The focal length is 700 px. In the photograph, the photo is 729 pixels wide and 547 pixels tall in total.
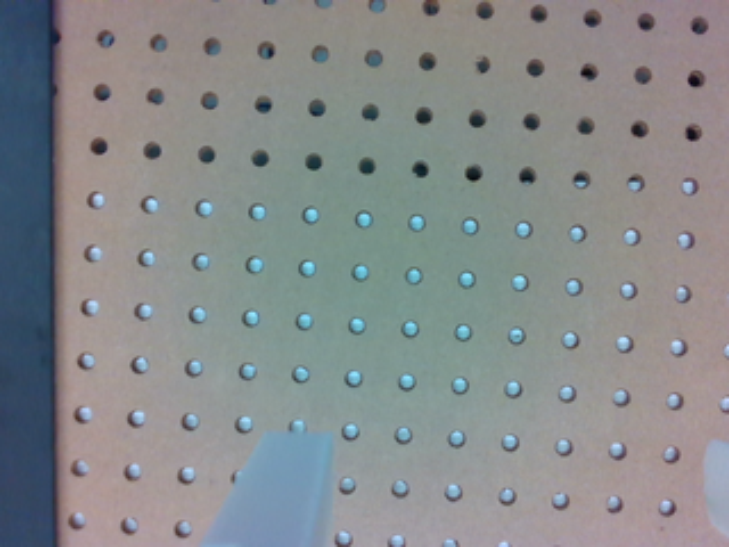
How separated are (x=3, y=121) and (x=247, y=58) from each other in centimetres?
11.6

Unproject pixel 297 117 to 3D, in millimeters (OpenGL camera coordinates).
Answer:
(-33, 73, -332)

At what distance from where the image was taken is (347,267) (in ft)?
1.090

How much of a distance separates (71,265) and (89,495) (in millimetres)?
109

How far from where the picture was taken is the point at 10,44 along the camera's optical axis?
326 mm

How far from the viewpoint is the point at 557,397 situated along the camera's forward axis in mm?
332

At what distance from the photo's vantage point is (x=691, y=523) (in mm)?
332

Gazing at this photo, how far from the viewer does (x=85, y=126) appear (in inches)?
13.07

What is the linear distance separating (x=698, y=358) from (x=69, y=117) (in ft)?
1.040

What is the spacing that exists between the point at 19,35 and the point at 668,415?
351 mm

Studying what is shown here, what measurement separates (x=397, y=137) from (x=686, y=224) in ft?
0.466

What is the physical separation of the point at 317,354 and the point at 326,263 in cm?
4.4

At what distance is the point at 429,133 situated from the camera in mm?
332

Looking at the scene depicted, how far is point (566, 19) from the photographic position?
0.332 m

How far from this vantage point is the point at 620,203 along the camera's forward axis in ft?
1.088

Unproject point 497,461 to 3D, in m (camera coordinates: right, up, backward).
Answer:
(0.062, -0.090, -0.332)

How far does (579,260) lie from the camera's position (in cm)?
33.2

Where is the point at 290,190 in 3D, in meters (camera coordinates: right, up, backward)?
(-0.036, 0.039, -0.332)
